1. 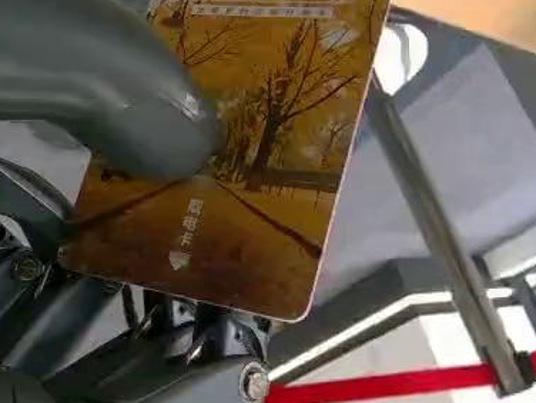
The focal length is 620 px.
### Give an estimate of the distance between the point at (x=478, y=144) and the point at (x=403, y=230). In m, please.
Straight line: 0.65 metres.

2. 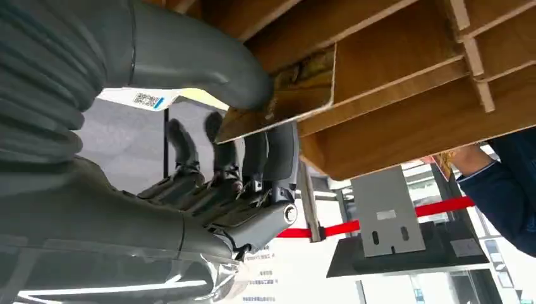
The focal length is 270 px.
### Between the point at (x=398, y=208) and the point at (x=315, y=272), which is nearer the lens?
the point at (x=398, y=208)

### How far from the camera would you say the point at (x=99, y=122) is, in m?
About 1.82 metres from the camera.

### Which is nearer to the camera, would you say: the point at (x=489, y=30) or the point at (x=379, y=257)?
The point at (x=489, y=30) is closer to the camera.

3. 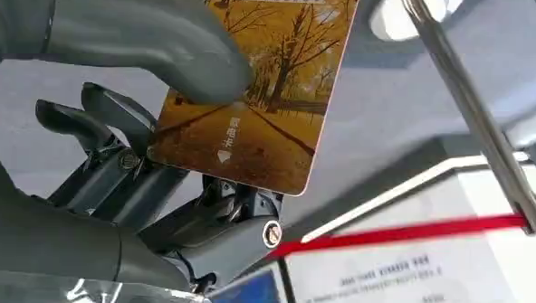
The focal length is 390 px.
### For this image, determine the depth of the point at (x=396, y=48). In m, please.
Somewhere near 1.67 metres.

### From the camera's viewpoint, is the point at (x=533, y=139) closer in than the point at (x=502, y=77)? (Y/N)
N.

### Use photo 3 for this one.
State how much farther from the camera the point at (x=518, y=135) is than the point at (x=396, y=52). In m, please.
Approximately 1.20 metres.

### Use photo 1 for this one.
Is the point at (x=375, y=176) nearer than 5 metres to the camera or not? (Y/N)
Y.

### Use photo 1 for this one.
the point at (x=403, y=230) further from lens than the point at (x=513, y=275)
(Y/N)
N.

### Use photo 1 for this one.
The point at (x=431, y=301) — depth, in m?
Approximately 2.82 metres.

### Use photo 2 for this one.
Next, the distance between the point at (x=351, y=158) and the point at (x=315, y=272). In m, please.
Straight line: 2.62 metres.

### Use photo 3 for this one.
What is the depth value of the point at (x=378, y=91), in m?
Close to 1.98 metres.

